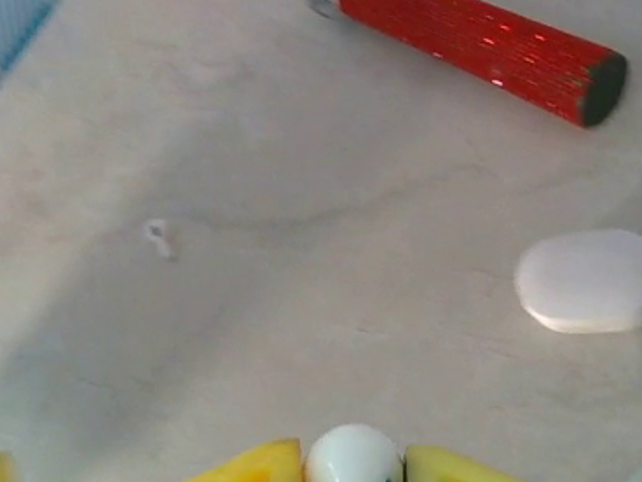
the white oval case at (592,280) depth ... 11.0 inches
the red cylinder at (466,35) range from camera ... 14.1 inches
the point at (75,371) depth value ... 17.5 inches
